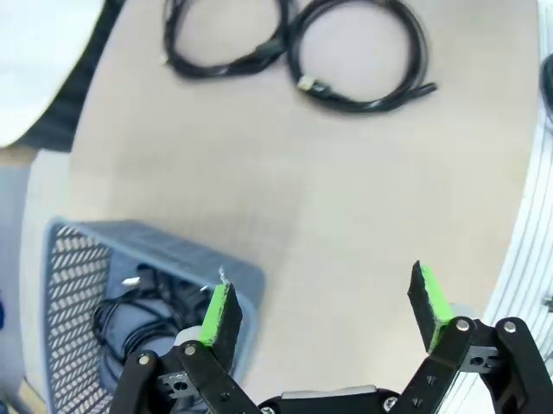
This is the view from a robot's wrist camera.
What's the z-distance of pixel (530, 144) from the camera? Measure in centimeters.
30.6
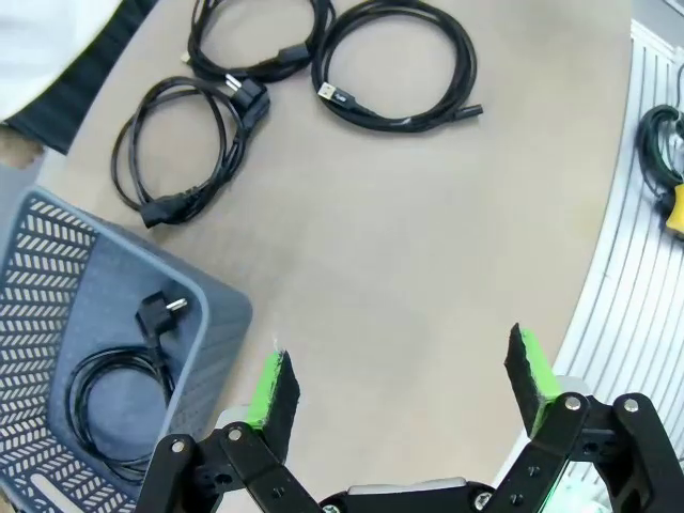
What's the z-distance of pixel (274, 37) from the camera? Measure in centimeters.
37.5
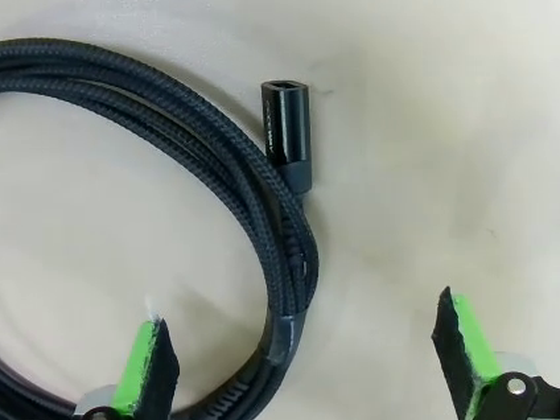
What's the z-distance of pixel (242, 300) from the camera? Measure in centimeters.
16.3
